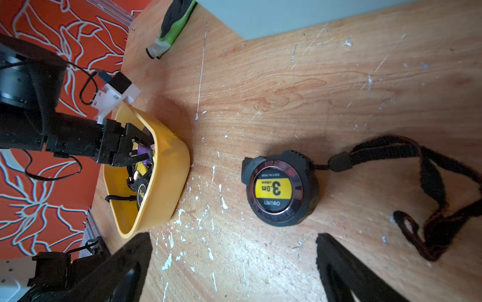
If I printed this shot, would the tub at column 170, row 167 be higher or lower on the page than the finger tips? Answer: higher
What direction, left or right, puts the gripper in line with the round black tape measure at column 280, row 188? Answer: right
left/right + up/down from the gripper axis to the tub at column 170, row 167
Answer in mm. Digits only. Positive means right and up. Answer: -96, -44
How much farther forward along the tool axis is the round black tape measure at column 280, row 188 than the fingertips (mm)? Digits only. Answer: 47
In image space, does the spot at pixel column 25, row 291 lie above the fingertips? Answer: no
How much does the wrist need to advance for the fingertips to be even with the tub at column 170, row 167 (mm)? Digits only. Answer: 141
